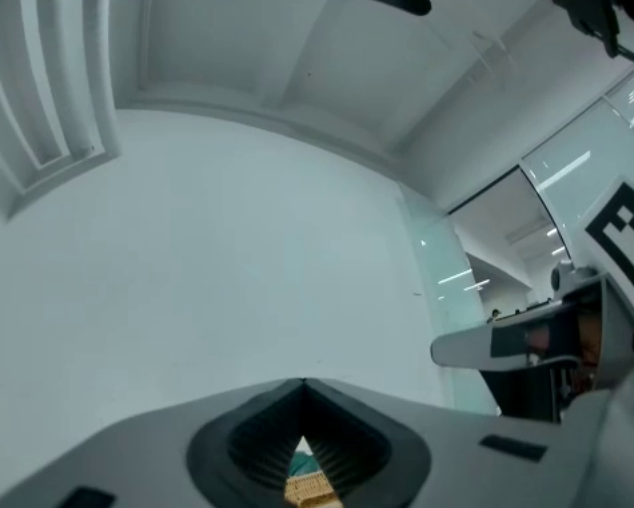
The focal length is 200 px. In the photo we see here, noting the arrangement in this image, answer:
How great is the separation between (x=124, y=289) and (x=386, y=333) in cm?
113.6

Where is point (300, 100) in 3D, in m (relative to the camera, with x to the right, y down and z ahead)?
(-0.143, -1.640, 1.926)

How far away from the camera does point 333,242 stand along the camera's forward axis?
105.3 cm

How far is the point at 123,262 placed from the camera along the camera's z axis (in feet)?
1.763

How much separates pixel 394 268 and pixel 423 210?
0.939m

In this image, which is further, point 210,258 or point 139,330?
point 210,258

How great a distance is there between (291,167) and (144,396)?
1287mm

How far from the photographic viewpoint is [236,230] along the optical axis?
2.683 feet

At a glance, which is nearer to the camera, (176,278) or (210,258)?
(176,278)

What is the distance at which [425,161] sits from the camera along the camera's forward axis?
8.121 ft

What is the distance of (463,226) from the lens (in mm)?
2573

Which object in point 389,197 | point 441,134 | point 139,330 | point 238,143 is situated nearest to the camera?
point 139,330

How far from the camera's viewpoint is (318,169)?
1306 millimetres

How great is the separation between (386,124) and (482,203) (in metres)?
1.582

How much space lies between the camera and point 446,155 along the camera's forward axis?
7.426 ft

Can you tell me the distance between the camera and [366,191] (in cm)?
146.8

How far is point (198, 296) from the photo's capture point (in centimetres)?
62.5

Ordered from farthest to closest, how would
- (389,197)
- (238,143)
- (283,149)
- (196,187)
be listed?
(389,197) → (283,149) → (238,143) → (196,187)

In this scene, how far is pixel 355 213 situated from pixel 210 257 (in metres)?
0.897

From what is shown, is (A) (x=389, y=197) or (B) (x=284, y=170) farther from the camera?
(A) (x=389, y=197)

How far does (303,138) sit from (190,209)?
147.9 cm

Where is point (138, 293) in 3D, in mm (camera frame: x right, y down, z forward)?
(-603, 116, 524)

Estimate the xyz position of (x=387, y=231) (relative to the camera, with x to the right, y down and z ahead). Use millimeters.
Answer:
(481, -155, 1356)
